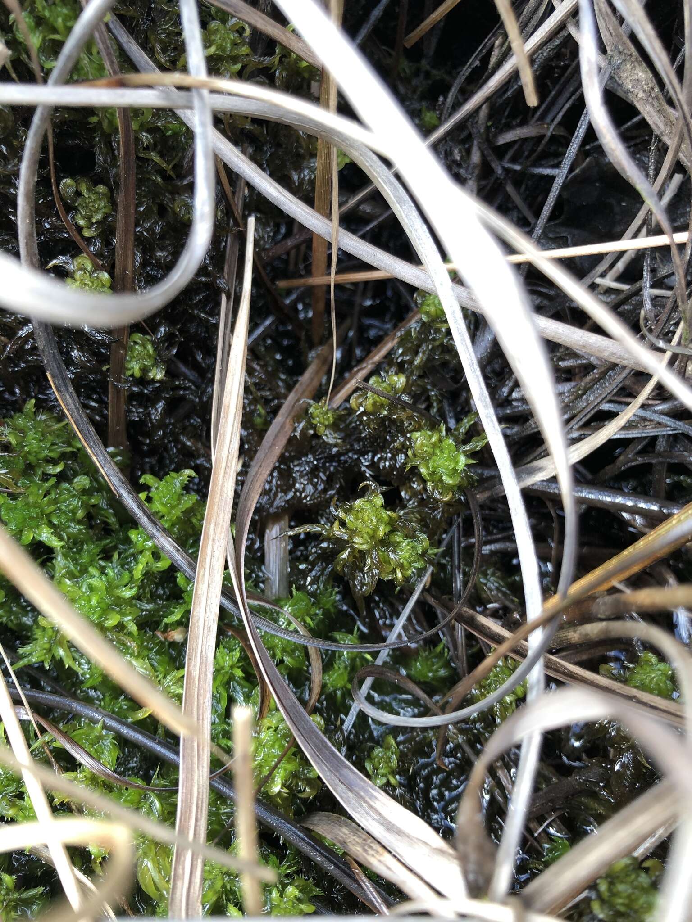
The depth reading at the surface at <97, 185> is 85 millimetres.
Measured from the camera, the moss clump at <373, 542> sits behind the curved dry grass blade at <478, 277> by 30 millimetres.
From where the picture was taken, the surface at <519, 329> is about 56 millimetres away.
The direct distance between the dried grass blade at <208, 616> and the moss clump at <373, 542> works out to 20 millimetres.
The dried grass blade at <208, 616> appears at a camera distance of 78 millimetres.
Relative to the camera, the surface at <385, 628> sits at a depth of 96 millimetres.
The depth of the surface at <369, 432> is 94 millimetres.
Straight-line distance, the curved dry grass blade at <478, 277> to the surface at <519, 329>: 5 millimetres.
